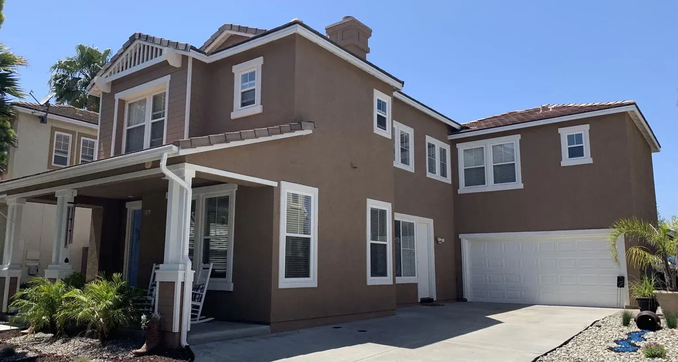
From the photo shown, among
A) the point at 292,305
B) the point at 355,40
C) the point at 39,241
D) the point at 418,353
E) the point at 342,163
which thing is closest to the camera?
the point at 418,353

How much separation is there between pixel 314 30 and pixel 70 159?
1150 cm

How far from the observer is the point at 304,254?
10258 mm

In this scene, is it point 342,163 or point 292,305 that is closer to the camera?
point 292,305

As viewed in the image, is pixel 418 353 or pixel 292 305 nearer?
pixel 418 353

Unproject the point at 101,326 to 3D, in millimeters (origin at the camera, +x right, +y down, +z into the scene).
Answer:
(-3548, 2171, 8141)

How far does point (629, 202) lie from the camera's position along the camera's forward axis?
14375 mm

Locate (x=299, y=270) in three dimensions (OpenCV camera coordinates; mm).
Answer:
(-733, 1655, 10102)

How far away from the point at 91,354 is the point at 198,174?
9.80ft

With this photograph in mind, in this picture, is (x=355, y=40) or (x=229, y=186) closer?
(x=229, y=186)

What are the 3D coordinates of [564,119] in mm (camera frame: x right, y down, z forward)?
(6344, -1734, 15312)

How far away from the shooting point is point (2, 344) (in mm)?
8922

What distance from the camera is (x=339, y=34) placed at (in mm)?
14281

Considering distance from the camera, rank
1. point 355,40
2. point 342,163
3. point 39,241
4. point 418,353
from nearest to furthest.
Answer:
1. point 418,353
2. point 342,163
3. point 355,40
4. point 39,241

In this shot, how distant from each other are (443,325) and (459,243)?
6.53m

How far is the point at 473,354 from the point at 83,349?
5.71 metres

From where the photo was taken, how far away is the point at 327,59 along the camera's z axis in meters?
11.6

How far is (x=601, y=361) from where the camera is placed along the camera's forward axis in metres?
7.23

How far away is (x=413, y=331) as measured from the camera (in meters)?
9.95

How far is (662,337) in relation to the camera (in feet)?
28.2

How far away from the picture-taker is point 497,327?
10.4m

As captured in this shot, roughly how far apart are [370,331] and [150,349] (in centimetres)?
391

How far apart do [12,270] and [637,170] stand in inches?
637
